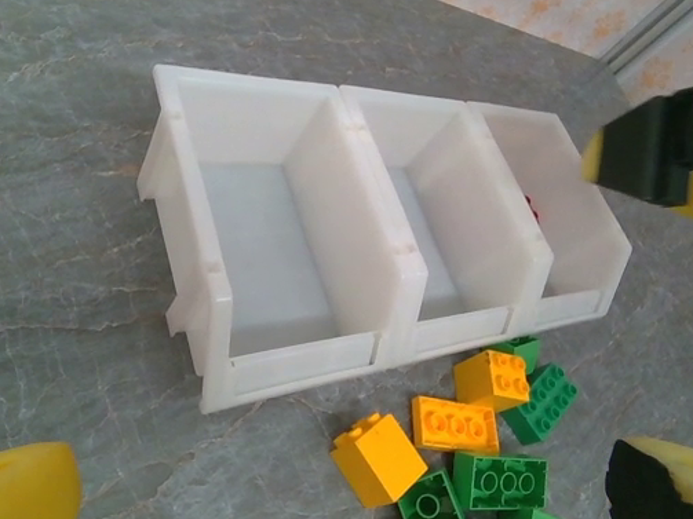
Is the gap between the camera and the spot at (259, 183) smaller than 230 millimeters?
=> No
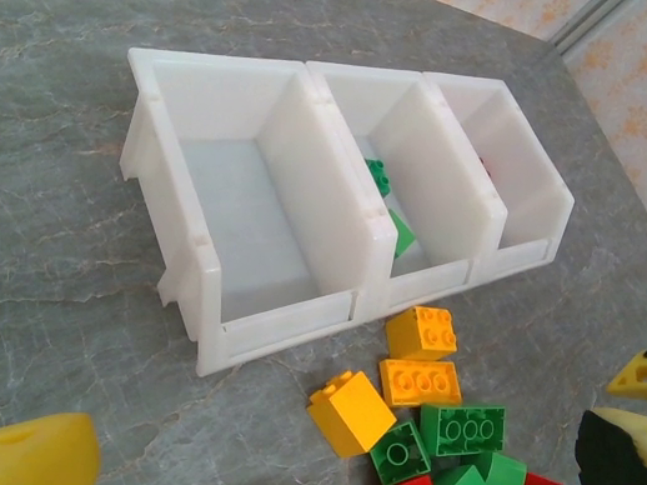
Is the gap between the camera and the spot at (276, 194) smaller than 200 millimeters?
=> No
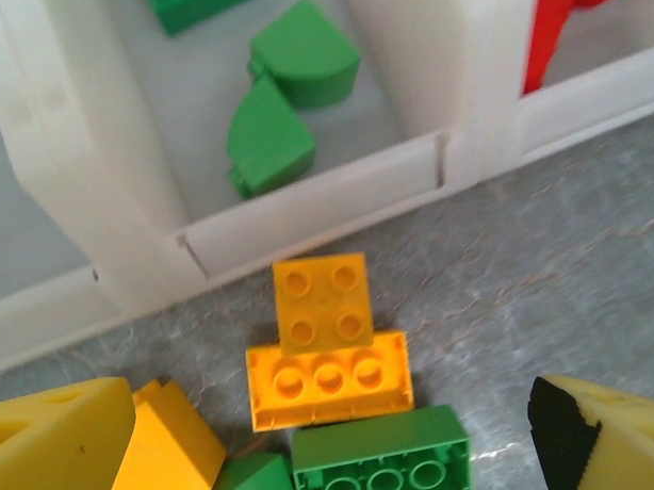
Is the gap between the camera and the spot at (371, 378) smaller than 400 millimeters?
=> Yes
